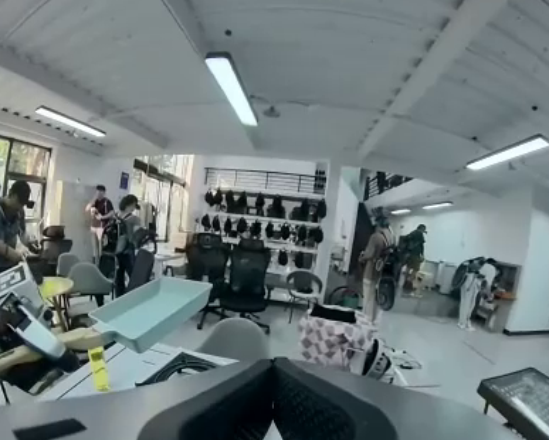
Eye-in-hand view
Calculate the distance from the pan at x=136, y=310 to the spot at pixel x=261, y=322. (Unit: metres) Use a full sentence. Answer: The direct distance between the pan at x=136, y=310 and the spot at pixel x=261, y=322 works out to 2.57 m.
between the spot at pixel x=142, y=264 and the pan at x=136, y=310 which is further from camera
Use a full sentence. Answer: When the spot at pixel x=142, y=264 and the pan at x=136, y=310 are compared by camera distance, the farther is the spot at pixel x=142, y=264.
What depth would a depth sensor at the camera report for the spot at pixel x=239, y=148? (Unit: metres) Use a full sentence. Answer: In this image, the depth of the spot at pixel x=239, y=148 is roughly 4.03 m.
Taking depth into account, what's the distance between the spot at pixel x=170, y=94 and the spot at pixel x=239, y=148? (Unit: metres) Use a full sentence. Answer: A string stretched from the spot at pixel x=170, y=94 to the spot at pixel x=239, y=148 would measure 1.67 m.
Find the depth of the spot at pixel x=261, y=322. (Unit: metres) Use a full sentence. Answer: The estimated depth of the spot at pixel x=261, y=322 from the camera is 2.65 m.
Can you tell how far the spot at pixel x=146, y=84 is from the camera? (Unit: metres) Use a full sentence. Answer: In this image, the depth of the spot at pixel x=146, y=84 is roughly 2.27 m.
